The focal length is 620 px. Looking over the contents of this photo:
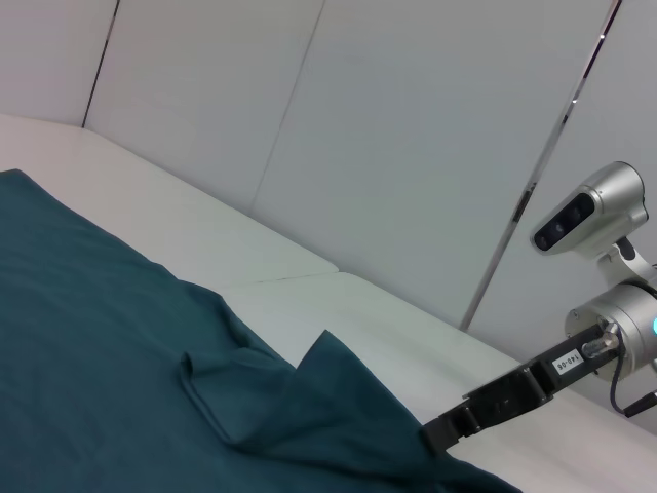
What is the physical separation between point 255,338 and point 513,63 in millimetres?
530

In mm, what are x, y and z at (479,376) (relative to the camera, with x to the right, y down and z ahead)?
(181, 144, 720)

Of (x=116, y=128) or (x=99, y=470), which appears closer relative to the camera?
(x=99, y=470)

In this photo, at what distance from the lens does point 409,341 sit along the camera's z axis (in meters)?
0.74

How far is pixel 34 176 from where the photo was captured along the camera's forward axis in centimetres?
78.1

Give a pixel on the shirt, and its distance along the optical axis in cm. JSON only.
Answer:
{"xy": [124, 371], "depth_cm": 43.2}

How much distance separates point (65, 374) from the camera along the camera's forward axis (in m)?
0.40

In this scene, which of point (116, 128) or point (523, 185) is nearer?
point (523, 185)

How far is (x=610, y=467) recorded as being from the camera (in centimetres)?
61.5

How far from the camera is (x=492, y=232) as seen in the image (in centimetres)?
84.8

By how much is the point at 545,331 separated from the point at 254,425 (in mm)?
530

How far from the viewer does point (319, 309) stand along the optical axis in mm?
723

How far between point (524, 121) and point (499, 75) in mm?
71

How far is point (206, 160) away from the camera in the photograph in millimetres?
1074

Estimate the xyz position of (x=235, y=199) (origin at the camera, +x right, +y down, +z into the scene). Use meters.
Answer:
(-0.145, -0.086, 1.052)

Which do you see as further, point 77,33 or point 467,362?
point 77,33

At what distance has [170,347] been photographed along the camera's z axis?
48.8 centimetres

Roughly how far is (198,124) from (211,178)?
0.312ft
